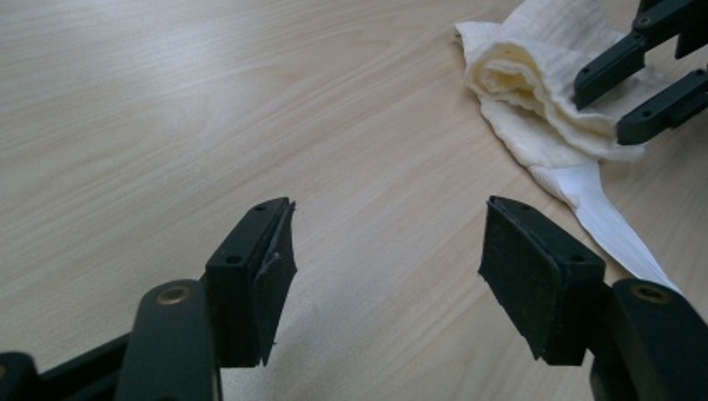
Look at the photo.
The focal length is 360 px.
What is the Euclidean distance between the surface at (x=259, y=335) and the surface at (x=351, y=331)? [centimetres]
7.9 cm
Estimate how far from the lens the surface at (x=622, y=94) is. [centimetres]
23.6 cm
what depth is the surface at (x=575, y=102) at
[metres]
0.208 m
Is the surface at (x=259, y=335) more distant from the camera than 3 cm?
Yes
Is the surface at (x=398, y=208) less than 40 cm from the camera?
Yes
